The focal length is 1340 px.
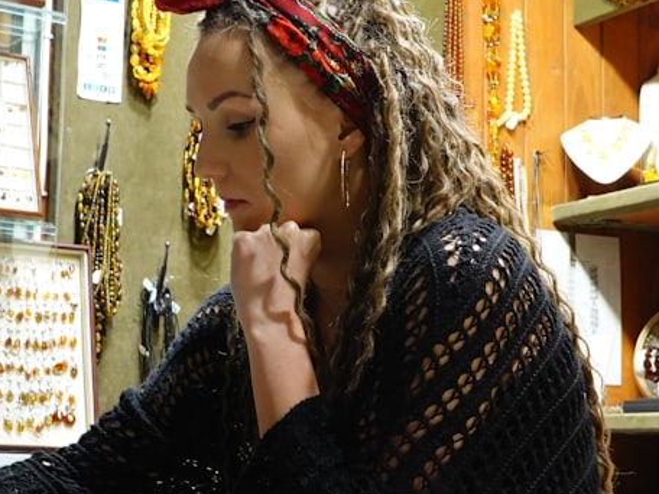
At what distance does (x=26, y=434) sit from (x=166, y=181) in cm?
82

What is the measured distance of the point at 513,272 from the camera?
119 cm

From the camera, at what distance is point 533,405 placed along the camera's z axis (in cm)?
115

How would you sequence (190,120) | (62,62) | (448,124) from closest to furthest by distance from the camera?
(448,124) < (62,62) < (190,120)

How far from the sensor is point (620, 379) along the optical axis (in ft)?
10.4

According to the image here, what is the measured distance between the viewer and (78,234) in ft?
8.58

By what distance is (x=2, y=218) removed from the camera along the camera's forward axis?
2.15m

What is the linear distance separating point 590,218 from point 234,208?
1890 mm

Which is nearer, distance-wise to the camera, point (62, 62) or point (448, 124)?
point (448, 124)

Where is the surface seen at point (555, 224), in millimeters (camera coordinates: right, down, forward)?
(525, -52, 3131)

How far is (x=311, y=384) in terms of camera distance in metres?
1.14

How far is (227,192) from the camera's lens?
4.26ft

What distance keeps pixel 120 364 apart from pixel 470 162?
4.69 ft

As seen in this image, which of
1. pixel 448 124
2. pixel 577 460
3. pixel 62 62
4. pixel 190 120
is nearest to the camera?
pixel 577 460

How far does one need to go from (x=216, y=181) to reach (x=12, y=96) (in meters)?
1.00

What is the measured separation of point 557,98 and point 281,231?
2.09m

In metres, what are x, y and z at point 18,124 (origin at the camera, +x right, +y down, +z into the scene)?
(-0.51, -0.20, 2.20)

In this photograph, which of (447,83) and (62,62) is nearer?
(447,83)

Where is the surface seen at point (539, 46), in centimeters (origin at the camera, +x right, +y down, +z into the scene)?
(50, -48, 323)

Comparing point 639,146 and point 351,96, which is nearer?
point 351,96

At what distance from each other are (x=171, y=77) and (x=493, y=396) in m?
1.81

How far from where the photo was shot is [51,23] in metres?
2.30

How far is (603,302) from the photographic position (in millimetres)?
3159
